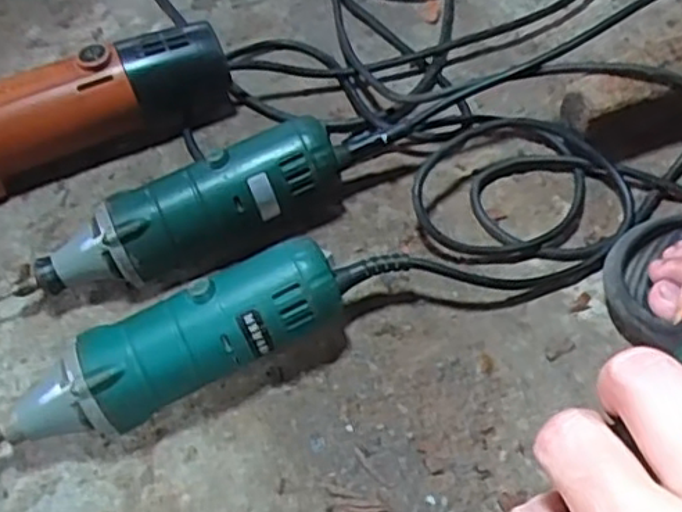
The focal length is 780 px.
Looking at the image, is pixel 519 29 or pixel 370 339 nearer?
pixel 370 339

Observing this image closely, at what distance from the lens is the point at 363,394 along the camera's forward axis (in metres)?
0.441

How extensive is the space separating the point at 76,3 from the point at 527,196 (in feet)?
1.361

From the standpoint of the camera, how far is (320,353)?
0.459 metres

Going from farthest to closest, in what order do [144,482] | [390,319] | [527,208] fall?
[527,208] → [390,319] → [144,482]

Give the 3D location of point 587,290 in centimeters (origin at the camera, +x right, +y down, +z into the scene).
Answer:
(15.3, 2.1, 48.6)

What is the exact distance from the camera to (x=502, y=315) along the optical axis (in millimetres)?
475

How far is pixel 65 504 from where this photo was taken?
41.7 centimetres

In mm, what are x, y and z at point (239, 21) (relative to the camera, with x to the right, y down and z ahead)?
(-83, -191, 628)

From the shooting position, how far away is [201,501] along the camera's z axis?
41.4 cm

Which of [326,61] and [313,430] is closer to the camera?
[313,430]

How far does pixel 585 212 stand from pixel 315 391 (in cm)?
21.7

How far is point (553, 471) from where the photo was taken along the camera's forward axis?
0.621 feet

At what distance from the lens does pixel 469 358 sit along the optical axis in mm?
454

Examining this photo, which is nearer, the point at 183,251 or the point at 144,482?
the point at 144,482

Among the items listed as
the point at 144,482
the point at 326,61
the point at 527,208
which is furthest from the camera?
the point at 326,61

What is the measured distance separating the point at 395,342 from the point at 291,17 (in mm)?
310

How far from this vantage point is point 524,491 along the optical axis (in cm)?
41.1

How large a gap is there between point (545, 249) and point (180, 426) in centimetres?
24.9

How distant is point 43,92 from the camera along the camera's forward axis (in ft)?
1.660

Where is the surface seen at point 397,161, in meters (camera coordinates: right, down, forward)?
(0.039, -0.066, 0.543)

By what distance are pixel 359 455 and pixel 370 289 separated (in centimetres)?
10.5

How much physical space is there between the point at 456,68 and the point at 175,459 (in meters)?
0.352
